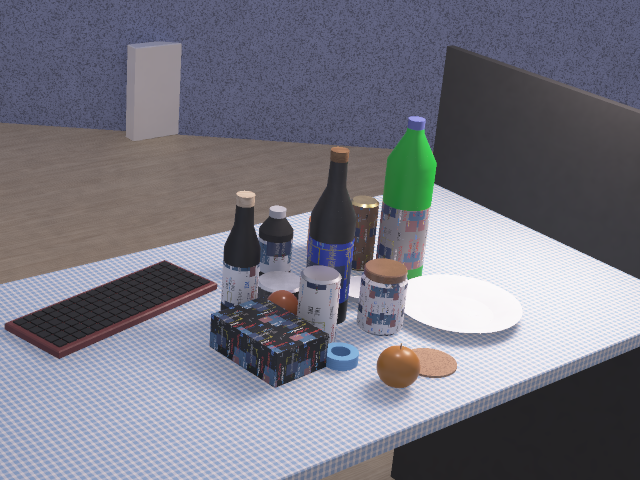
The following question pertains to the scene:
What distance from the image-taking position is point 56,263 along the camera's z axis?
12.958ft

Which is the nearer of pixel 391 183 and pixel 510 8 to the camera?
pixel 391 183

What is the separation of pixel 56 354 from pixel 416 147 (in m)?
0.706

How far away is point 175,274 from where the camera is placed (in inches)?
81.59

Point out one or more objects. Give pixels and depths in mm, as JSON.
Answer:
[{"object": "can", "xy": [364, 230], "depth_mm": 2154}, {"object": "keyboard", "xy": [109, 308], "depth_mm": 1935}]

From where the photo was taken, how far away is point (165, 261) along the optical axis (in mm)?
2118

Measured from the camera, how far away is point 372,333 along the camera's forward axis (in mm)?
1959

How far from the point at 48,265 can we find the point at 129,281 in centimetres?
198.1

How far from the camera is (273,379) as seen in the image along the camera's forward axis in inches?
69.99

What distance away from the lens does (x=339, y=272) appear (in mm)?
1945

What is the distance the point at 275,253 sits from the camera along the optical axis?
2.093 m

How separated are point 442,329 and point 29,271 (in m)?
2.208

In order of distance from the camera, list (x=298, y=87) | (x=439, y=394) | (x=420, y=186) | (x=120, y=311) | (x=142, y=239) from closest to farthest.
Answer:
1. (x=439, y=394)
2. (x=120, y=311)
3. (x=420, y=186)
4. (x=142, y=239)
5. (x=298, y=87)

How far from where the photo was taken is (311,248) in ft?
6.376

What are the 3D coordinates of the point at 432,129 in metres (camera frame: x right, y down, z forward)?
(0.508, -0.499, 5.297)

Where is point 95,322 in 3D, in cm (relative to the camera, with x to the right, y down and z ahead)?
(-36.1, 13.3, 188.7)

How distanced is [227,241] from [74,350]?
0.296 meters

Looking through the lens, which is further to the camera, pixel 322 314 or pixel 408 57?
pixel 408 57
